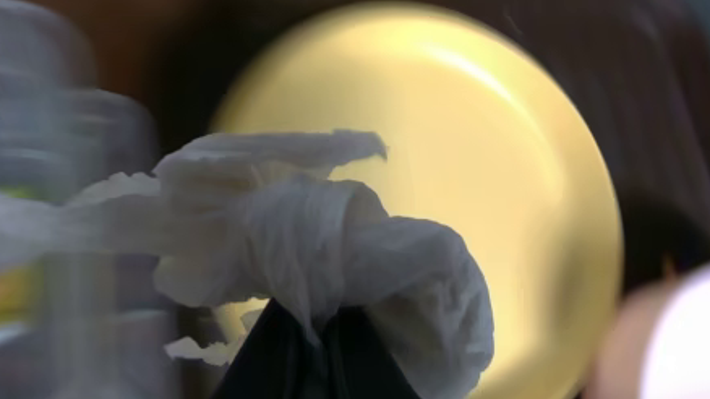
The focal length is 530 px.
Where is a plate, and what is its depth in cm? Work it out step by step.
Position in the image: (391, 68)
Edges: (312, 19), (593, 351)
Apparent size = sqrt((593 - 312)^2 + (351 - 19)^2) = 435 px
True size ≈ 19.1 cm
Distance = focal length * true size / apparent size = 530 * 19.1 / 435 = 23.3 cm
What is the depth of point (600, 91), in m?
0.28
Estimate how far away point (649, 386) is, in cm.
19.1
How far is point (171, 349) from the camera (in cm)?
20.6
